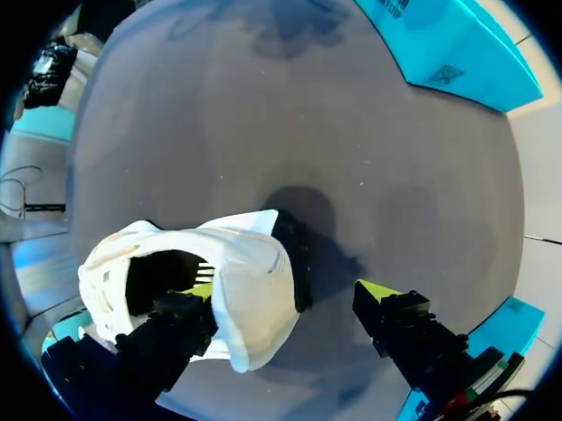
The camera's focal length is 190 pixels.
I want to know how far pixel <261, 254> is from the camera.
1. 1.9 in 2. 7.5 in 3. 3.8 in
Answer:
3
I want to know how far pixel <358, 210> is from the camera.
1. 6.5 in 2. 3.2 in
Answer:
1
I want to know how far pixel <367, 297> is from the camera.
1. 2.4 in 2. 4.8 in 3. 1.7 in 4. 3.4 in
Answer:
4
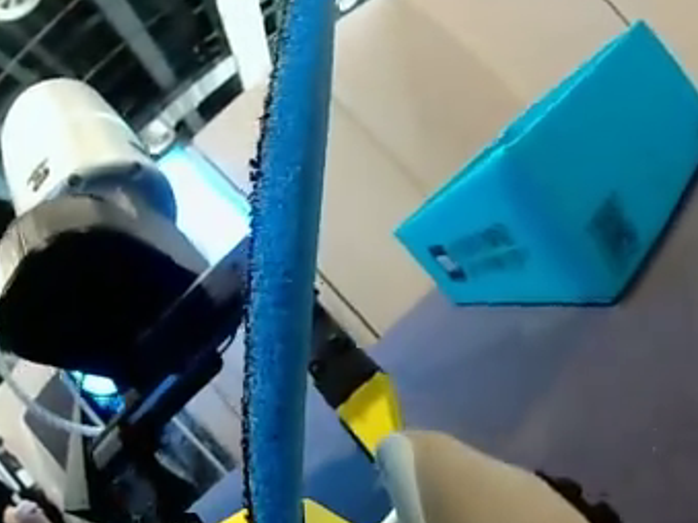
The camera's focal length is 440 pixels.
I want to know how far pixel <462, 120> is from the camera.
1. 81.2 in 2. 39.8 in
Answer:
1
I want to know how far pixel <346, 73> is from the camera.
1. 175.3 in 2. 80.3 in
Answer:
2
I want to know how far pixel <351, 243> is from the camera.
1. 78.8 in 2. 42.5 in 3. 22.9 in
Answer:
1
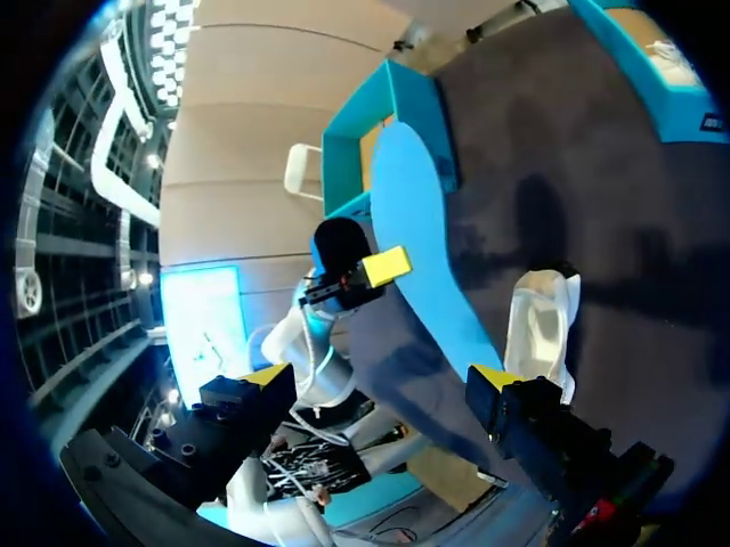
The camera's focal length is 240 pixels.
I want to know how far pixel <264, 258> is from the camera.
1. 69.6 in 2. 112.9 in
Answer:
1
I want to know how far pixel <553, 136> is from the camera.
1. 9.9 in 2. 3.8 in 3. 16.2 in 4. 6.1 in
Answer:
1
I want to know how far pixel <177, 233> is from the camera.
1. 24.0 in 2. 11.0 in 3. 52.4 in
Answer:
3
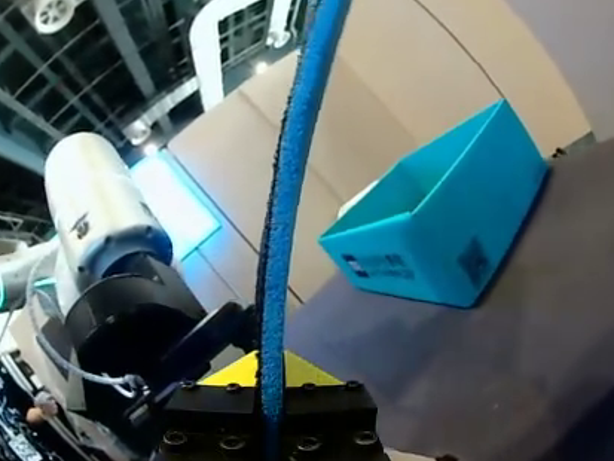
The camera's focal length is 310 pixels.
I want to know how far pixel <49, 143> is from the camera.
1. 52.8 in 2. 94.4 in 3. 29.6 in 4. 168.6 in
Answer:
4
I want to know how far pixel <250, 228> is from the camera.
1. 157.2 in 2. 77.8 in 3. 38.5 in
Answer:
2
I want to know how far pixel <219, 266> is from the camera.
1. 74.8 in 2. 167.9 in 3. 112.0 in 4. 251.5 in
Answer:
1
